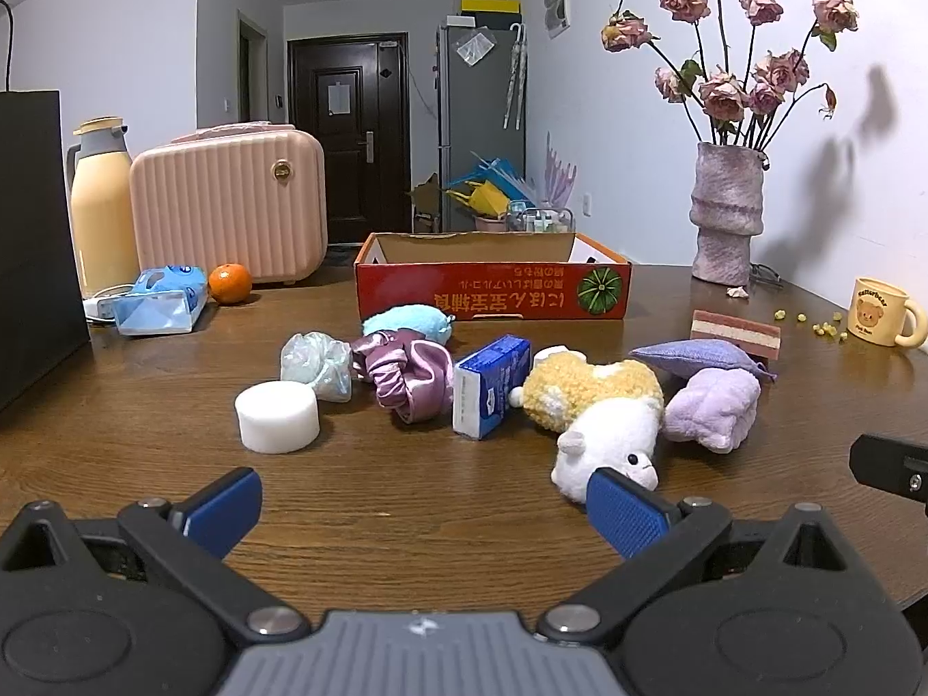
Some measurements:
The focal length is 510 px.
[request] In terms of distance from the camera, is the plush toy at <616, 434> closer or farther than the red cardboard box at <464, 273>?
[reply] closer
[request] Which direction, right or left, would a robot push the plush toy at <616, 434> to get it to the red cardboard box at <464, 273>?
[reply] left
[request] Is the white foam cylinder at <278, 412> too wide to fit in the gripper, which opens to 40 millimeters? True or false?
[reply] true
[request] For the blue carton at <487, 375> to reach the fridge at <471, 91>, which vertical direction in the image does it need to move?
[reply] up
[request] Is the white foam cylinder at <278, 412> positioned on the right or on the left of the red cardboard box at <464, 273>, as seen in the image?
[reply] left
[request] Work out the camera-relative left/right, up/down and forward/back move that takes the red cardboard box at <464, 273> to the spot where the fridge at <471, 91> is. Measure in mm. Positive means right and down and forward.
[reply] 249, -1542, 2404
